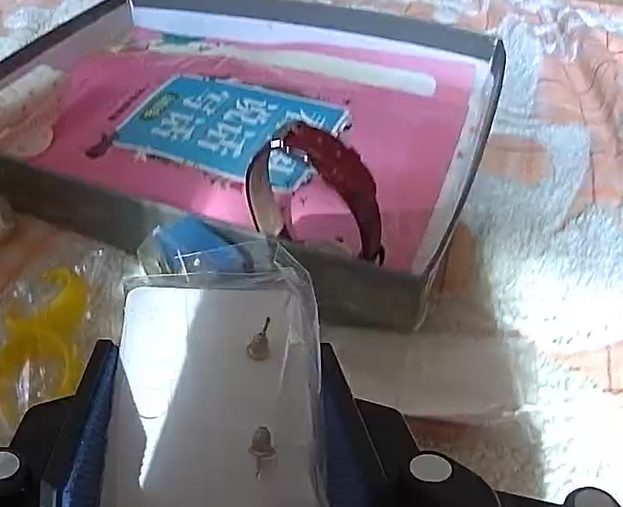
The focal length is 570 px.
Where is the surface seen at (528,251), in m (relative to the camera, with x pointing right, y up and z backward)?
(0.103, 0.000, -0.253)

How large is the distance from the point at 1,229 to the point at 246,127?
0.147 meters

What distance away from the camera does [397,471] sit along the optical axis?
8.1cm

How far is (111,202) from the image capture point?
22.7cm

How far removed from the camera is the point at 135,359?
0.360ft

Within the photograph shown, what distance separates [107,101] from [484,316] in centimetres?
26.7

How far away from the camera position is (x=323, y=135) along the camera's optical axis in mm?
191

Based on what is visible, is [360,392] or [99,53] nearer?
[360,392]

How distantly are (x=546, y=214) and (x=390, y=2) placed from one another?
0.971 ft

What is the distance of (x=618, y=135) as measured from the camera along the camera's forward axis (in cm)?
30.1

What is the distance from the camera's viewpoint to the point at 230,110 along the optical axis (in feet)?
1.077

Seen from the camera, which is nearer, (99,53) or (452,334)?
(452,334)

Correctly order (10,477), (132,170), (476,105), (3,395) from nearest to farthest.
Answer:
1. (10,477)
2. (3,395)
3. (132,170)
4. (476,105)

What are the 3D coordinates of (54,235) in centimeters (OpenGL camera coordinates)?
(-12.5, 0.8, -25.8)

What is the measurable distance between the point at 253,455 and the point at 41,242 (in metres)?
0.202

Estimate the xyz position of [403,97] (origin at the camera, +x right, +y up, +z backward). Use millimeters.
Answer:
(60, 98, -349)

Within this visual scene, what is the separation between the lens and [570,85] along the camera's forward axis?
0.361 metres

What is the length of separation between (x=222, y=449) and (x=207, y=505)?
1.1 cm

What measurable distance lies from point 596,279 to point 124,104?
0.956 ft

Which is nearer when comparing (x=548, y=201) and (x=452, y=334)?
(x=452, y=334)

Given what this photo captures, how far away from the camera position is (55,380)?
0.592 ft

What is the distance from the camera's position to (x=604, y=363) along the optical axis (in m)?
0.199

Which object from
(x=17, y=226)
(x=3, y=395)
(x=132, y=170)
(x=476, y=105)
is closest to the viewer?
(x=3, y=395)
